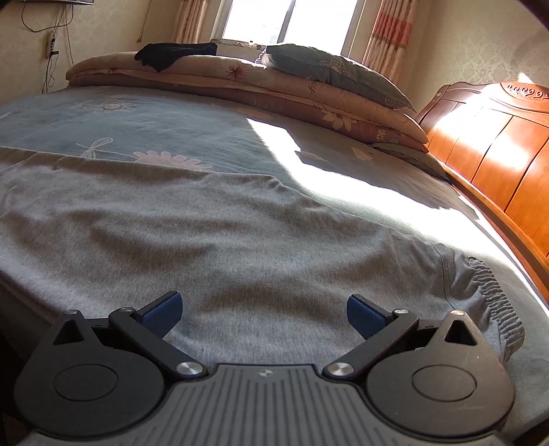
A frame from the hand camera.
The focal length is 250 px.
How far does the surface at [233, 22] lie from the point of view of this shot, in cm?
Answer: 203.1
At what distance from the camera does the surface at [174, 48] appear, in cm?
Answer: 86.4
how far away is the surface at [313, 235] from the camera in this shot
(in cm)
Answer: 26.3
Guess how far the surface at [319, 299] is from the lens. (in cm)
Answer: 18.7
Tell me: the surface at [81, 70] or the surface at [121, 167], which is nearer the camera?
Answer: surface at [121, 167]
